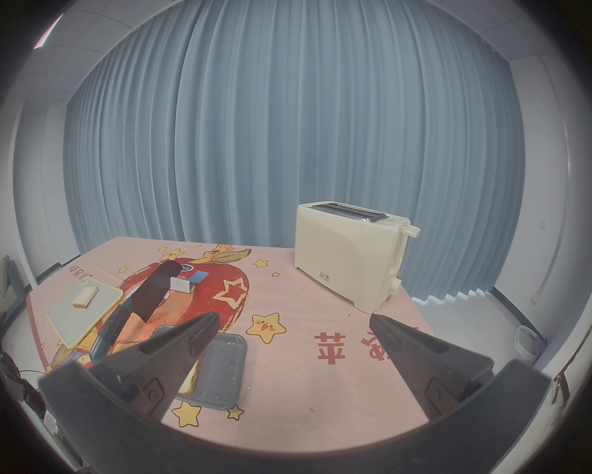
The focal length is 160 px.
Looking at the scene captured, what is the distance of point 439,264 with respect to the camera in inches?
39.77

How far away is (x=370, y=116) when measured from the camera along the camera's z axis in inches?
28.14

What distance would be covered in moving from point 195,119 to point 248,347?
48.37 inches

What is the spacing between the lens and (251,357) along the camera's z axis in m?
0.184

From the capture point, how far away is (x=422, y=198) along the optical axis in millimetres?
850

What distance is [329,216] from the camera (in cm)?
28.3

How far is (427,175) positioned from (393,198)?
0.287m

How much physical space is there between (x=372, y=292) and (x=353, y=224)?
0.118m

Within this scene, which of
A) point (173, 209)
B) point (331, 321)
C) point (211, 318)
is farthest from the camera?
point (173, 209)

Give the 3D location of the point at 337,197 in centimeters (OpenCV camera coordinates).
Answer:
(24.0, -23.4, 89.9)

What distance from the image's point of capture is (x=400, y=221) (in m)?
0.251

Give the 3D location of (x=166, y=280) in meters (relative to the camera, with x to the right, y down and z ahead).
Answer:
(-0.270, 0.088, 0.272)

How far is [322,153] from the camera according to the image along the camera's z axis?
82.8 centimetres

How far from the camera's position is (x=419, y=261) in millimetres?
1014

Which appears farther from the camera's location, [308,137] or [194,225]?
[194,225]

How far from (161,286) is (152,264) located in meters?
0.195

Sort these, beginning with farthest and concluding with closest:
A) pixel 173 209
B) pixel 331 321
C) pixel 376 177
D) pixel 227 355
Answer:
pixel 173 209
pixel 376 177
pixel 331 321
pixel 227 355

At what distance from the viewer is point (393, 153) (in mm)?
783

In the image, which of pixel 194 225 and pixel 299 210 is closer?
pixel 299 210

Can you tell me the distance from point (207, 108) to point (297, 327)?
117.9 centimetres

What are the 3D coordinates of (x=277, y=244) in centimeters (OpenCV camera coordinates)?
(-11.9, 4.6, 103.2)

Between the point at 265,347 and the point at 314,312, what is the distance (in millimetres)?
104

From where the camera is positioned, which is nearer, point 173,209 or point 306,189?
point 306,189
